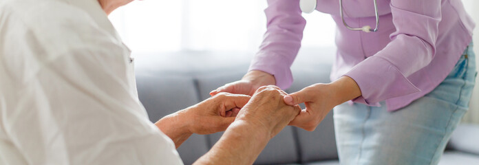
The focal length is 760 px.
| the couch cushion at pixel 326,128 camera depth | 2.78 m |
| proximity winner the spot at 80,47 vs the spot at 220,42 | the spot at 80,47 |
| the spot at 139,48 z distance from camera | 2.66 m |
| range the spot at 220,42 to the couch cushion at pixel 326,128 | 0.50 m |
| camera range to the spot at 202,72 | 2.63 m |
